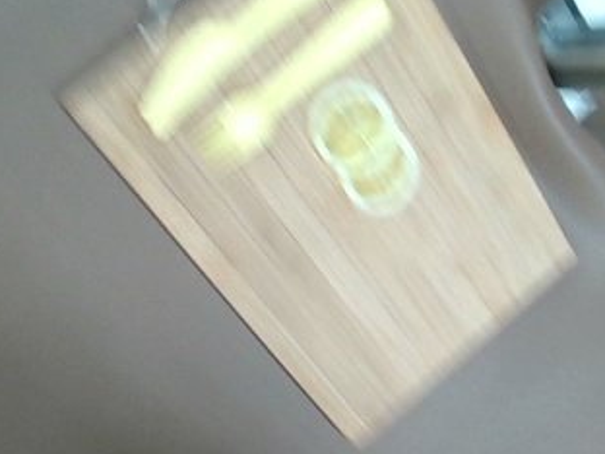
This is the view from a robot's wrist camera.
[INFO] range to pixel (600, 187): 62.3 cm.
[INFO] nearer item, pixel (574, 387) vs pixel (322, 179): Pixel (322, 179).
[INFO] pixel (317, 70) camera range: 51.6 cm.
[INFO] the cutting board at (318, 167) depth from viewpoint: 52.9 cm.
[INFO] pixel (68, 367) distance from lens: 51.4 cm.
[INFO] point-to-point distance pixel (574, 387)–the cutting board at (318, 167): 31.9 cm.
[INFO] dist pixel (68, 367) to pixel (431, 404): 28.9 cm.
